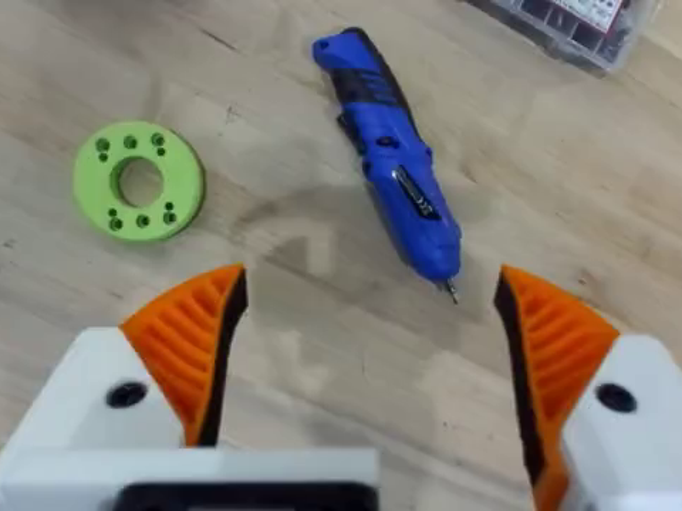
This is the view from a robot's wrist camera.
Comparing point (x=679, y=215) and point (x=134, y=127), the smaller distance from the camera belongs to point (x=134, y=127).
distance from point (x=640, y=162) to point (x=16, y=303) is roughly 20.4 inches
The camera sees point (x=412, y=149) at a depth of 15.0 inches.
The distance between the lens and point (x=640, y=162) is 17.5 inches.
